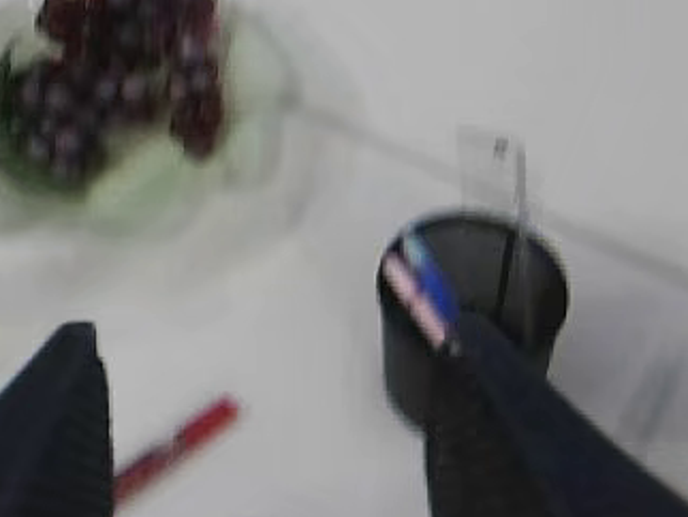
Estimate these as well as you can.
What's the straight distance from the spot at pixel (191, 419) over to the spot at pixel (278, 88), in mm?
197 millimeters.
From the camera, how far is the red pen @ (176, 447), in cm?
54 centimeters.
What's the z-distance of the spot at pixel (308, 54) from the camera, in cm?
69 centimeters.
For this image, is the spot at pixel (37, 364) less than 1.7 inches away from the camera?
No.
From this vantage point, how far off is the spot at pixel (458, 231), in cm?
50 centimeters.
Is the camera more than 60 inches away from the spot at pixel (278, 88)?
No.
